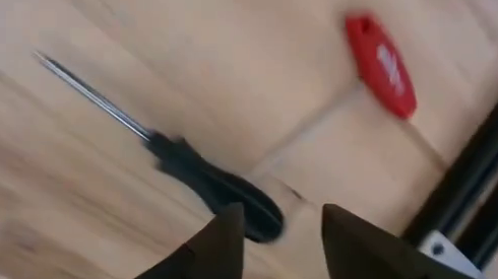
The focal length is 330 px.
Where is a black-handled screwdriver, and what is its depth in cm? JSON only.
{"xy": [218, 186], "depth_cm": 17.2}
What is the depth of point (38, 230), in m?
0.166
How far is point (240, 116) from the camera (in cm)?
18.9
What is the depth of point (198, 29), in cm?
17.2
